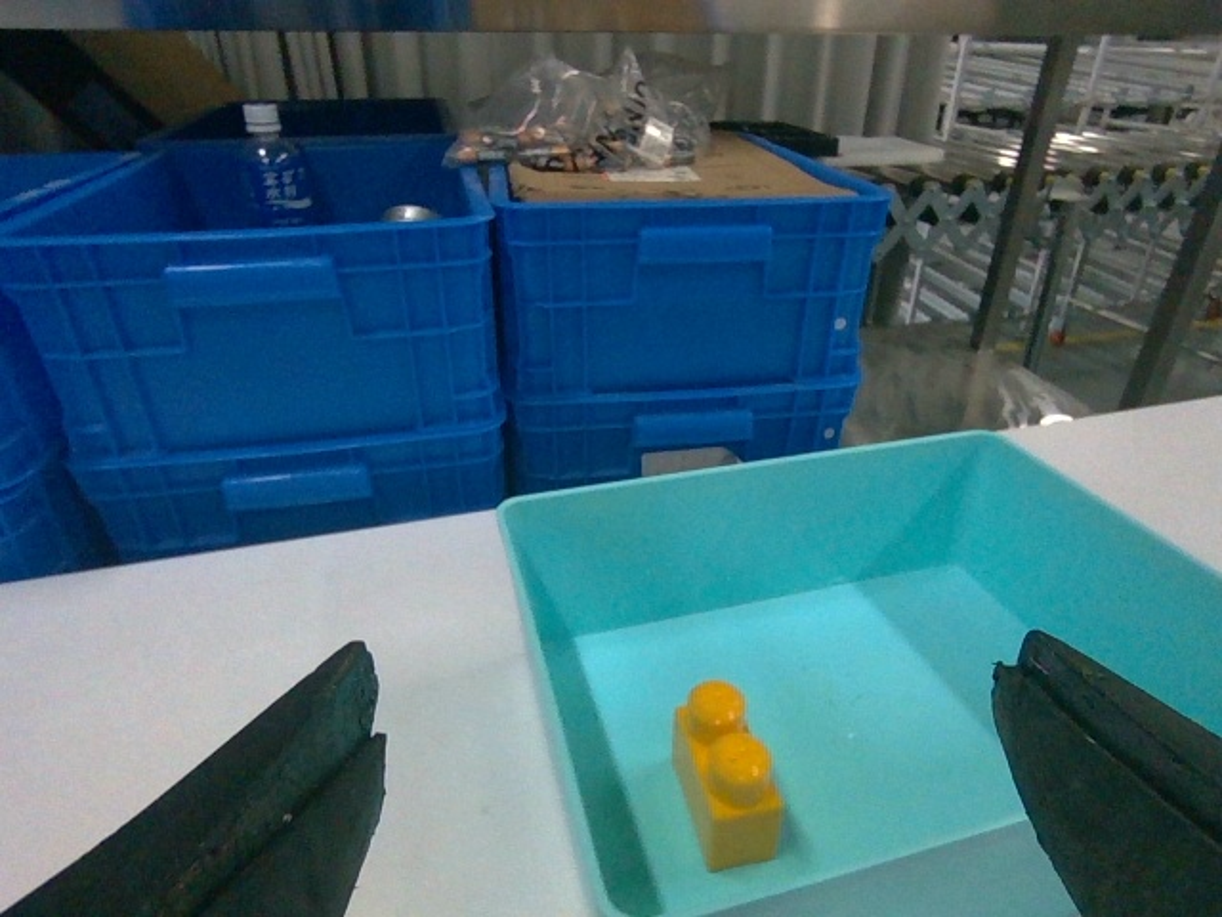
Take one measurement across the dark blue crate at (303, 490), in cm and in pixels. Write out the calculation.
Physical size ~ 29.6 cm
Opposite edges: (100, 511), (503, 471)
Apparent size = sqrt((503 - 100)**2 + (511 - 471)**2) = 405 px
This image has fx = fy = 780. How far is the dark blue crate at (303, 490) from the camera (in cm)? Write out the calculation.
Depth = focal length * physical size / apparent size = 780 * 29.6 / 405 = 57.0 cm
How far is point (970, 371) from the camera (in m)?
1.54
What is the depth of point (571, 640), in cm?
45.5
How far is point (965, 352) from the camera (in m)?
1.60
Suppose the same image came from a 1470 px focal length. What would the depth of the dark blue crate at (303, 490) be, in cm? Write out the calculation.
Depth = focal length * physical size / apparent size = 1470 * 29.6 / 405 = 107.4 cm
